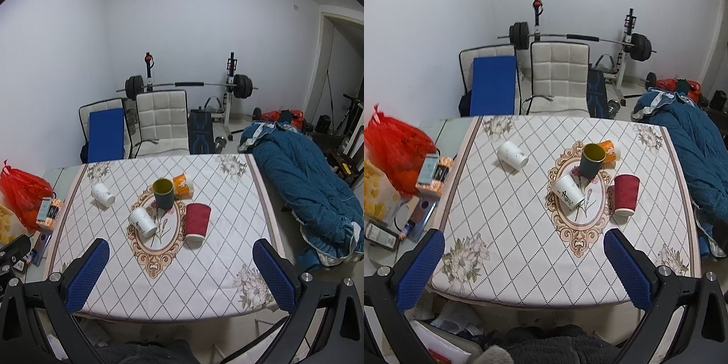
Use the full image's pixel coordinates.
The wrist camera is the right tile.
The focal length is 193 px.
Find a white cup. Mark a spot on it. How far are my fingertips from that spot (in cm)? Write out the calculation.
Where the fingertips would meet: pixel (523, 223), depth ≈ 13.1 cm
White cup: pixel (566, 191), depth ≈ 52.6 cm
Ahead = object depth − fingertip depth = 52.6 − 13.1 = 39.5 cm
Right of the fingertips ≈ 12.0 cm
Down from the fingertips ≈ 1.7 cm
Distance = √(ahead² + right² + down²) = √(39.5² + 12.0² + 1.7²) = 41.3 cm
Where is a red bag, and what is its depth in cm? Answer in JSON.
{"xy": [393, 145], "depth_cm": 53.6}
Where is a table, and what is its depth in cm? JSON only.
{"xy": [523, 258], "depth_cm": 48.9}
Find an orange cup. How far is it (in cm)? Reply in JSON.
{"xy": [609, 150], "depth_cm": 58.2}
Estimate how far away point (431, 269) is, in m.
0.091
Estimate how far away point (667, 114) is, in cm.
131.6
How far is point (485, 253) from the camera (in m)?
0.501
